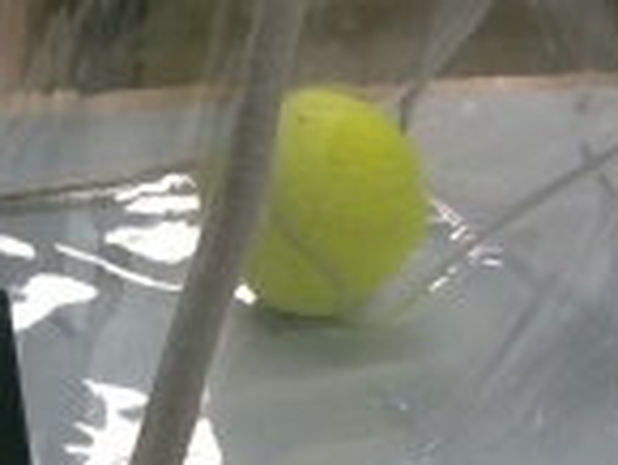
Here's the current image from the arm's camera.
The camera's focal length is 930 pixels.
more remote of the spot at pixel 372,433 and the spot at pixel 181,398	the spot at pixel 372,433
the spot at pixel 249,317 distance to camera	29 cm
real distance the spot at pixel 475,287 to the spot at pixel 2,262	16 cm
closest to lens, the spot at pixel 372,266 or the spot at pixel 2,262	the spot at pixel 372,266
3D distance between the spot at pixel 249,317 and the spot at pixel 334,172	6 cm
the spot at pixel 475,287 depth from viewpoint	32 cm
